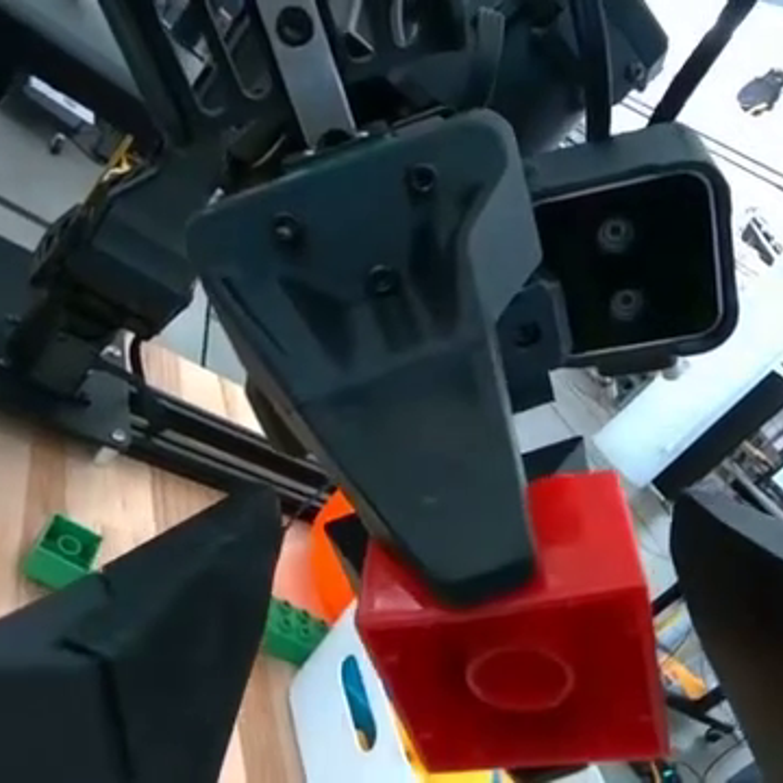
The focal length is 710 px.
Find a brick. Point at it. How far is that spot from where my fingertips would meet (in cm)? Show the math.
Where the fingertips would meet: at (479, 515), depth ≈ 10.9 cm
Brick: at (531, 620), depth ≈ 7.9 cm
Ahead = object depth − fingertip depth = 7.9 − 10.9 = -3.0 cm
Right of the fingertips ≈ 0.3 cm
Down from the fingertips ≈ 0.7 cm
Straight-line distance = √(ahead² + right² + down²) = √((-3.0)² + 0.3² + 0.7²) = 3.1 cm
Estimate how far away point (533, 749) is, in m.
0.089
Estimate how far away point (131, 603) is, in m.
0.067
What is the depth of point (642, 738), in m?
0.084
